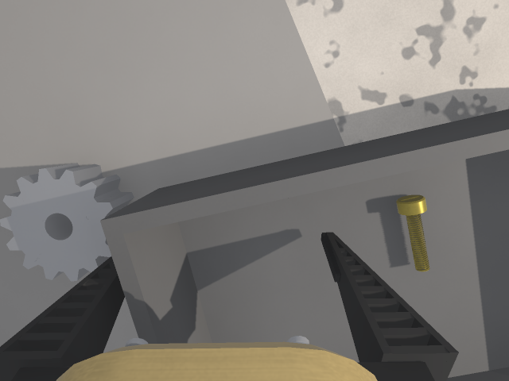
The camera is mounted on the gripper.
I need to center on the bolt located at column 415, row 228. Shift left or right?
Right.
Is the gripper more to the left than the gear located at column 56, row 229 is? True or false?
False.
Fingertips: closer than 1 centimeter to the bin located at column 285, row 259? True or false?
False.
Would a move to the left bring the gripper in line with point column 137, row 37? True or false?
True.
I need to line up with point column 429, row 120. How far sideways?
8.5 centimeters to the right.
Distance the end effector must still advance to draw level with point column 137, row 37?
3.8 centimeters.
